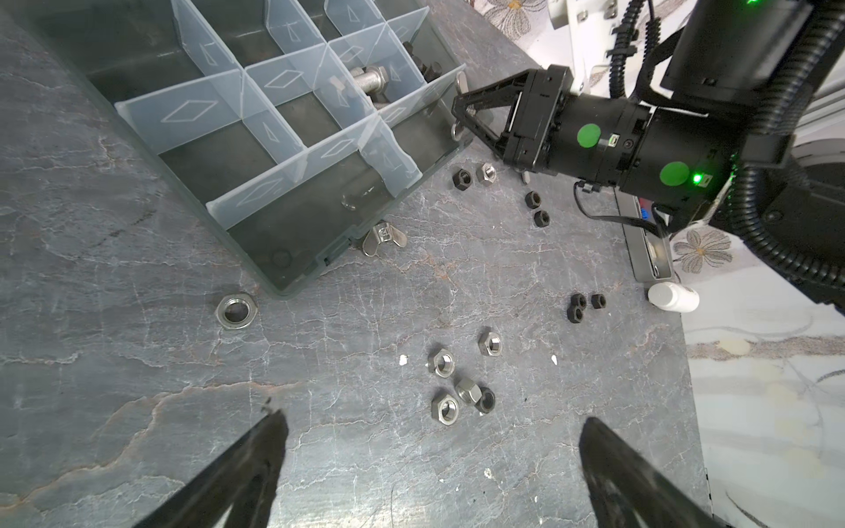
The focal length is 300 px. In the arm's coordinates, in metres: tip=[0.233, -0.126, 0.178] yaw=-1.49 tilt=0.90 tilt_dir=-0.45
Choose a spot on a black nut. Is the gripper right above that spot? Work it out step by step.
Black nut: pixel (462, 178)
Where the gripper would land: (309, 383)
Error right in the image ≈ 0.153 m
Error up in the image ≈ 0.212 m
Image right, in the arm's axes = (cos(yaw), sin(yaw)) = (cos(-1.49), sin(-1.49)) = (0.081, -0.997)
Image up, in the arm's axes = (-sin(yaw), cos(yaw)) = (0.997, 0.081)
Move = error right * image right + error up * image up = 0.153 * (0.081, -0.997) + 0.212 * (0.997, 0.081) = (0.224, -0.135) m
Target = tip + move = (0.233, -0.126) + (0.224, -0.135) = (0.457, -0.261) m
Length of the move = sqrt(0.224^2 + (-0.135)^2) = 0.262 m
Lined up (within 0.02 m)? 0.262 >= 0.02, so no
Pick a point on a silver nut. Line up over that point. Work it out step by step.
Silver nut: pixel (444, 404)
Where the gripper would land: (309, 383)
Error right in the image ≈ 0.119 m
Error up in the image ≈ -0.022 m
Image right, in the arm's axes = (cos(yaw), sin(yaw)) = (cos(-1.49), sin(-1.49)) = (0.081, -0.997)
Image up, in the arm's axes = (-sin(yaw), cos(yaw)) = (0.997, 0.081)
Move = error right * image right + error up * image up = 0.119 * (0.081, -0.997) + (-0.022) * (0.997, 0.081) = (-0.012, -0.120) m
Target = tip + move = (0.233, -0.126) + (-0.012, -0.120) = (0.221, -0.246) m
Length of the move = sqrt((-0.012)^2 + (-0.120)^2) = 0.121 m
Lined up before moving (within 0.02 m)? 0.121 >= 0.02, so no
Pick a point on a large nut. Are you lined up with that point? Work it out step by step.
Large nut: pixel (491, 339)
Where the gripper would land: (309, 383)
Error right in the image ≈ 0.184 m
Error up in the image ≈ 0.033 m
Image right, in the arm's axes = (cos(yaw), sin(yaw)) = (cos(-1.49), sin(-1.49)) = (0.081, -0.997)
Image up, in the arm's axes = (-sin(yaw), cos(yaw)) = (0.997, 0.081)
Move = error right * image right + error up * image up = 0.184 * (0.081, -0.997) + 0.033 * (0.997, 0.081) = (0.048, -0.181) m
Target = tip + move = (0.233, -0.126) + (0.048, -0.181) = (0.281, -0.307) m
Length of the move = sqrt(0.048^2 + (-0.181)^2) = 0.187 m
Lined up (within 0.02 m)? 0.187 >= 0.02, so no
